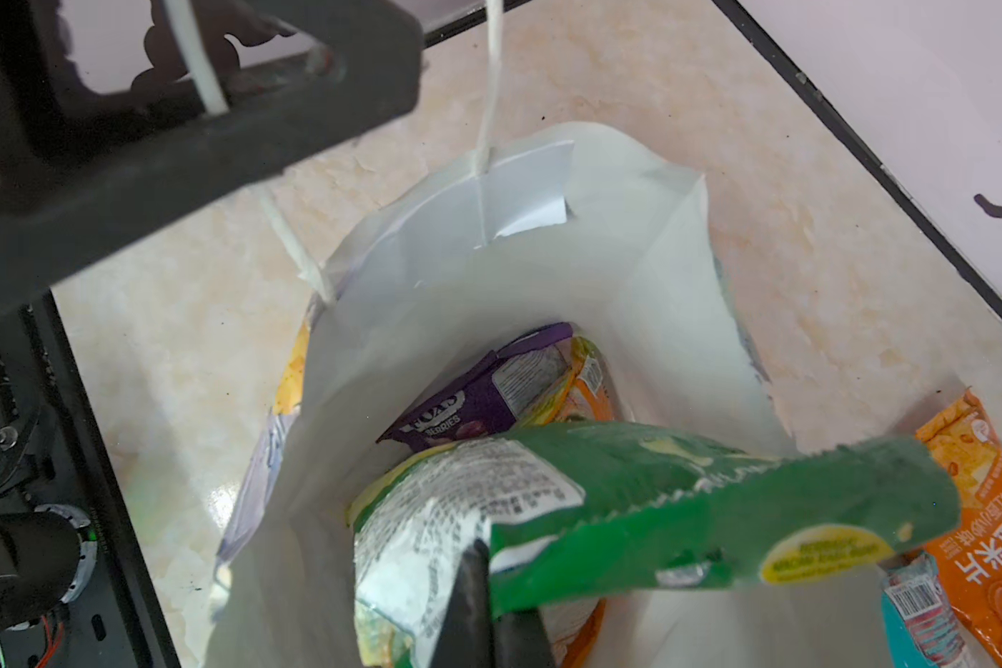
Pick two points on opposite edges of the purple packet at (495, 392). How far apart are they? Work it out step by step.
Real span: about 10.8 cm
Opposite edges: (414, 450), (559, 348)
Span in pixels = sqrt((559 - 414)^2 + (450 - 348)^2) = 177 px
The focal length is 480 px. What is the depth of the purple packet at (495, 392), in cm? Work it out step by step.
Distance = focal length * real span / span in pixels = 480 * 10.8 / 177 = 29.3 cm
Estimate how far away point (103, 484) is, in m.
0.351
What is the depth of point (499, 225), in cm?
18.8
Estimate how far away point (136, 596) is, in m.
0.331
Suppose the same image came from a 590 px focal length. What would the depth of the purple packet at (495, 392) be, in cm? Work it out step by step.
Distance = focal length * real span / span in pixels = 590 * 10.8 / 177 = 36.0 cm
